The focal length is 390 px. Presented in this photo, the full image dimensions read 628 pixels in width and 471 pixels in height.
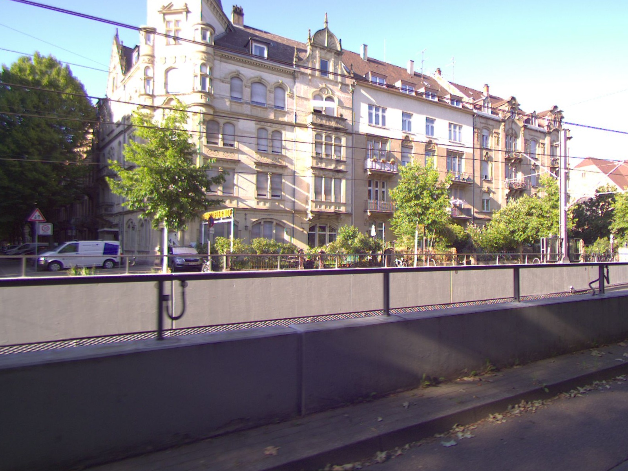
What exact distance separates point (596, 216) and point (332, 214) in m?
52.6

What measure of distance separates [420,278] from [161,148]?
43.5 feet

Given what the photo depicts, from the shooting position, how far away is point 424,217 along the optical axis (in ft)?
81.7

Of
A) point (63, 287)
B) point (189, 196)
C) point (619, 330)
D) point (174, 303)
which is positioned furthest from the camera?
point (189, 196)

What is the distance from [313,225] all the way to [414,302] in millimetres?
25992

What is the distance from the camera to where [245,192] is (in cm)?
3070

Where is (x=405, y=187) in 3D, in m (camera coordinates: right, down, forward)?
(6.08, -3.05, 25.35)

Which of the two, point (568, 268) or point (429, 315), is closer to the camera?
point (429, 315)

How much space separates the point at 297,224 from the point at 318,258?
21.0ft

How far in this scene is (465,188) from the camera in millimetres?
42039

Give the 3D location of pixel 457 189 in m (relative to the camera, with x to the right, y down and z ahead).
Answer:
(15.90, -4.84, 41.73)

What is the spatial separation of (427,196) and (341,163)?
10.8m

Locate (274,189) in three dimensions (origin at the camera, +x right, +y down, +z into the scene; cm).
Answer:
(-322, -359, 3199)

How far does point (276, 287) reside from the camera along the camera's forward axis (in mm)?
11488

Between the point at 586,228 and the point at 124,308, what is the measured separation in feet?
244

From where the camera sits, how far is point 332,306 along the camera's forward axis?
40.4ft

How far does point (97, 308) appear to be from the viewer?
946 centimetres

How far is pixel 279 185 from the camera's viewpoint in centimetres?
3213

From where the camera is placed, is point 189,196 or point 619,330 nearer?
point 619,330

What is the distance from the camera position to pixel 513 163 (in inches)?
1816

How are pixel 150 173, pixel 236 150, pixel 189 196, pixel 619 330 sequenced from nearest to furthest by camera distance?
pixel 619 330 → pixel 150 173 → pixel 189 196 → pixel 236 150

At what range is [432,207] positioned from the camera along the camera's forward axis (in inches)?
977

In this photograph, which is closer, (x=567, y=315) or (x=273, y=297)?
(x=567, y=315)
